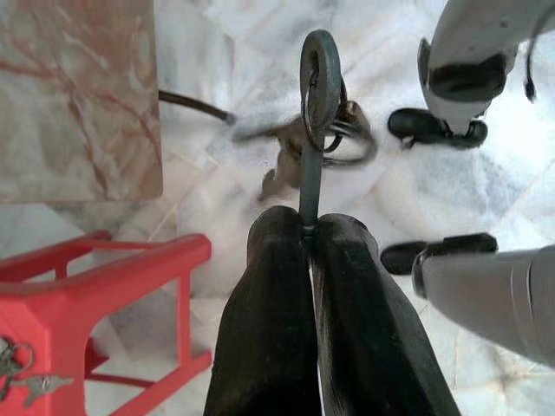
Query: Let me know the depth of the spot at pixel (347, 105). (in centimetres) Format: JSON
Result: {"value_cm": 9.1}
Query: In three-dimensional space, how far apart are the spot at pixel (414, 137) and the spot at pixel (539, 133)? (in centimetres) Format: JSON
Result: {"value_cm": 23.7}
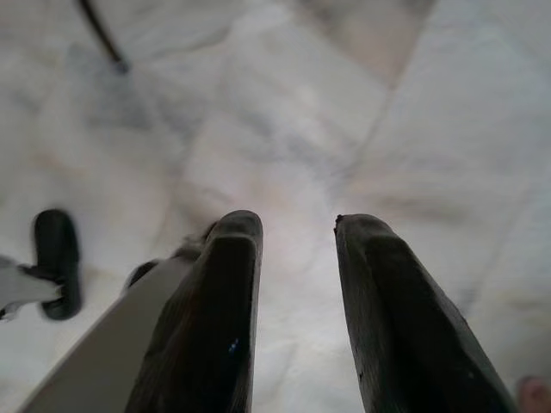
Query: Let me know the depth of the spot at pixel (324, 27). (in centimetres) Format: JSON
Result: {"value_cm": 61.9}
Query: In three-dimensional space, how far apart are the spot at pixel (392, 91) and the marble floor located at (362, 104)? (in centimetres) Format: JSON
Result: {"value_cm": 6.0}
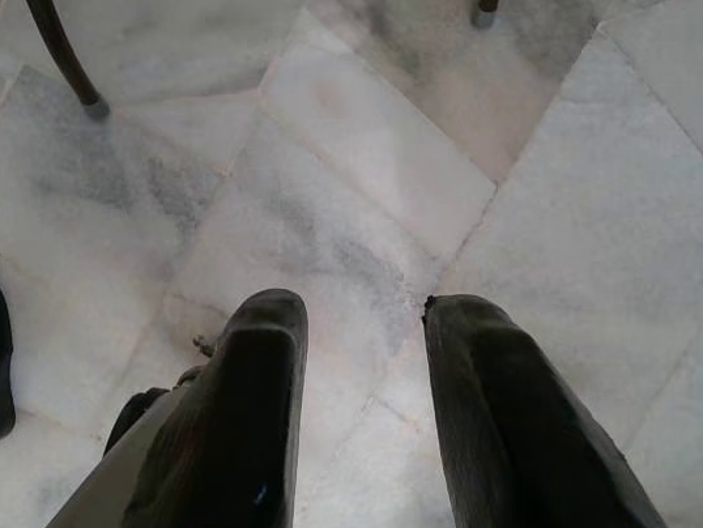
Query: Let me know the depth of the floor tiles located at (343, 150). (in centimetres) Format: JSON
Result: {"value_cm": 63.8}
Query: In three-dimensional space, how far apart are the floor tiles located at (343, 150) and the spot at pixel (92, 340)? (in centimetres) Format: JSON
Result: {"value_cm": 38.0}
